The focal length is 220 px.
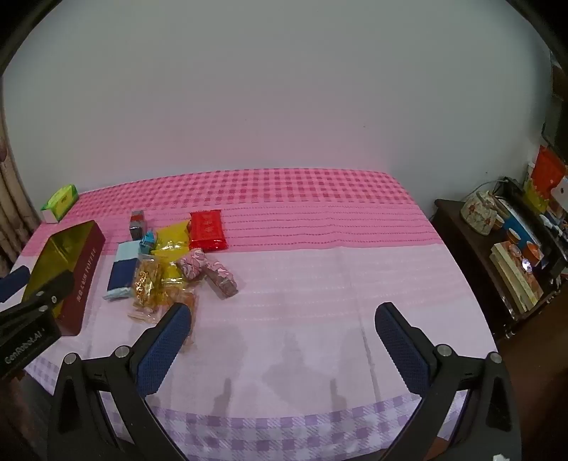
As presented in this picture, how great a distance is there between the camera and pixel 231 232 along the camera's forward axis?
37.4cm

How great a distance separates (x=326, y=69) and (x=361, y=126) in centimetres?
17.2

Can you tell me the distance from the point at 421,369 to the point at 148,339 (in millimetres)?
101

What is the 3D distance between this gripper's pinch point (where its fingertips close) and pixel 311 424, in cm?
16.1

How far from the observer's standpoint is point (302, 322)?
259 mm

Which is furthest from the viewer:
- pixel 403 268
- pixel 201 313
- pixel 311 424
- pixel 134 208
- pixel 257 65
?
pixel 134 208

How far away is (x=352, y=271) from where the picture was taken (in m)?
0.32

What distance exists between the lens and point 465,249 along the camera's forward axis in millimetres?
477

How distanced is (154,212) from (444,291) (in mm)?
584

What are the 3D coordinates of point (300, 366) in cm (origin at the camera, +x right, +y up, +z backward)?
(2.0, -14.1, -21.8)

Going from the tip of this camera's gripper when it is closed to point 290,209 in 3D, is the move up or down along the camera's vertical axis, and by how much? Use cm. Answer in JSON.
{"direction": "up", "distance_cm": 9.8}

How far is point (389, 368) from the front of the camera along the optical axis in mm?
208

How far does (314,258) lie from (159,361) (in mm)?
288

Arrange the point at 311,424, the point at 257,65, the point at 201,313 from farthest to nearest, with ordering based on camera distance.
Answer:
the point at 257,65 > the point at 201,313 > the point at 311,424

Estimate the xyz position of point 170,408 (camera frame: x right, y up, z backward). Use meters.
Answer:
(-0.126, -0.188, -0.166)

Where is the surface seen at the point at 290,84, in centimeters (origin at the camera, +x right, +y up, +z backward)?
(1.5, 35.9, -40.8)

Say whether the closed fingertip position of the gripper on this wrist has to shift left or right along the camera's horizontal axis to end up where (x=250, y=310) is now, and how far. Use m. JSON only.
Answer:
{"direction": "left", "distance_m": 0.044}

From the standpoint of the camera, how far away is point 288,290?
0.29 m

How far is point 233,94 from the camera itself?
414 millimetres

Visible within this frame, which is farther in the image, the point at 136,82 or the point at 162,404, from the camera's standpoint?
the point at 136,82

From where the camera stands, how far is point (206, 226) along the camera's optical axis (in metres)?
0.36

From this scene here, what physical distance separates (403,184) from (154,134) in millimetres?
738

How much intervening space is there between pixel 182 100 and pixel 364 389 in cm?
64.3

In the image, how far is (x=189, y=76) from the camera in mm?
367

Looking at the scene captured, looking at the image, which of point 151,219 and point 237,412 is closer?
point 237,412

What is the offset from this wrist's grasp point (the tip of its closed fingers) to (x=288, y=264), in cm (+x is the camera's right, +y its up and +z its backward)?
(0.7, 0.2, -19.6)

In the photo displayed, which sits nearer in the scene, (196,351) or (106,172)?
(196,351)
